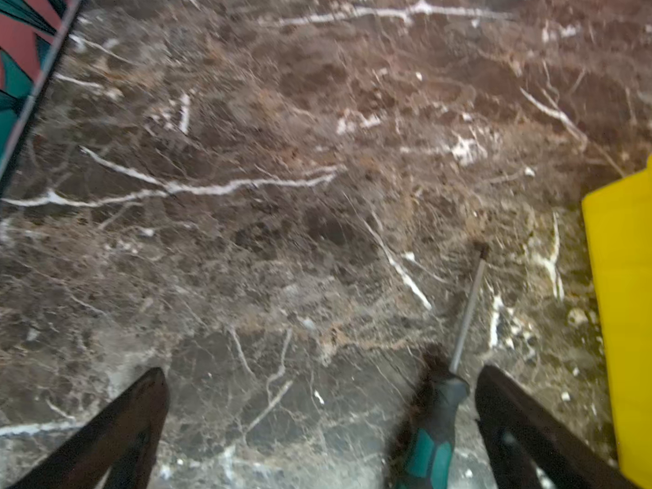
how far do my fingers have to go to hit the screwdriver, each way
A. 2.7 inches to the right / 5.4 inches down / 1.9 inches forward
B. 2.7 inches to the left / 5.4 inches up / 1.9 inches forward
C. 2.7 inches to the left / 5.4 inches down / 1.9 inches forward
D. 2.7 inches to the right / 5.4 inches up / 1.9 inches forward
A
